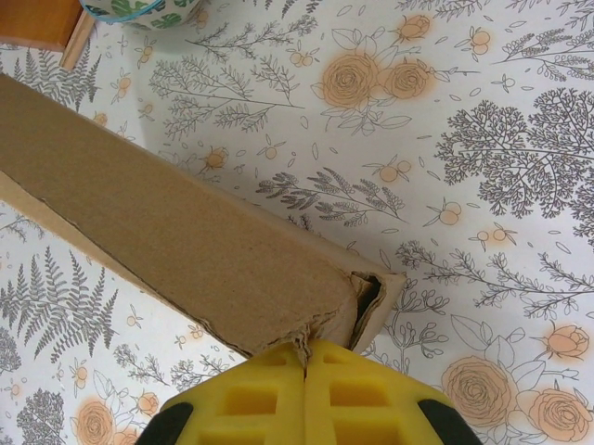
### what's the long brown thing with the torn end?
a cardboard box

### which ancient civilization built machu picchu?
machu picchu was built by the inca.

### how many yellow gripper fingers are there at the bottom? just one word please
two

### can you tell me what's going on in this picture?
a yellow gripper is at the end of a long piece of brown cardboard lying on a cloth with a flower and leaf print.

### What's the as-the-crow-flies distance from the orange-brown board at (33,18) to the box at (186,250)? No need to be exact.
They're about 421 mm apart.

